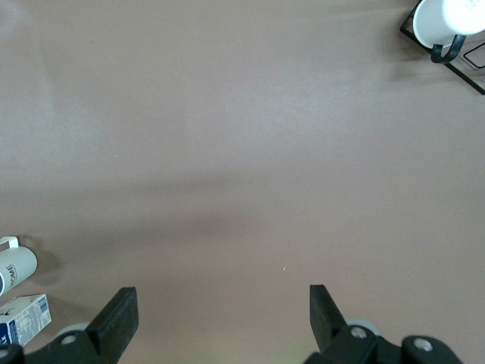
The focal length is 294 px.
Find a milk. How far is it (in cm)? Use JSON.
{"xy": [23, 318], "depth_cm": 59.8}
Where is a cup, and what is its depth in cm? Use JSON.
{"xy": [14, 266], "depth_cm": 59.6}
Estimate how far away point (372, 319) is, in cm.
66.7
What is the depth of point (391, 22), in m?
0.569
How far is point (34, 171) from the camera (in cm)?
62.8
